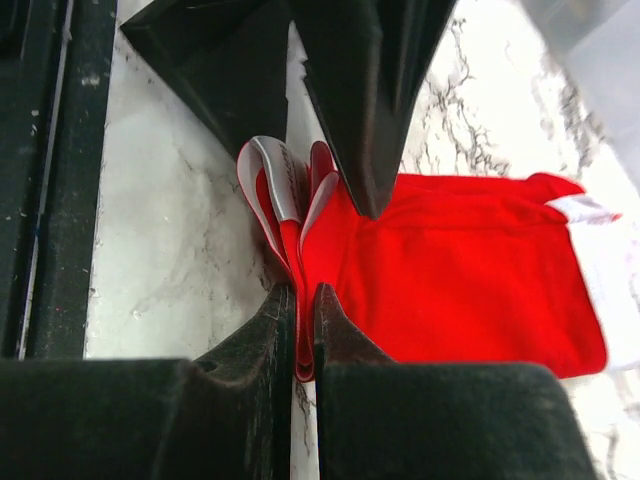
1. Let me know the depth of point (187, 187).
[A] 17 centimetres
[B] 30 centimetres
[A]
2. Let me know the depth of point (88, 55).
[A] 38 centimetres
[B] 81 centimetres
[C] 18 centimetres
[C]
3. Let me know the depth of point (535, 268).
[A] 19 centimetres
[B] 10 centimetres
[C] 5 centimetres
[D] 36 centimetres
[A]
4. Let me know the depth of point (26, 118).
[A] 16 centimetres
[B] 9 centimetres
[A]
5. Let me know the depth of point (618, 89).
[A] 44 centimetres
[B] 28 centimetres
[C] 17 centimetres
[B]
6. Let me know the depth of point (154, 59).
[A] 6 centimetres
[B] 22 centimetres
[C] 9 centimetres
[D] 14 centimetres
[D]
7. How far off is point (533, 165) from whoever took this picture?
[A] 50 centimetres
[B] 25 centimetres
[B]
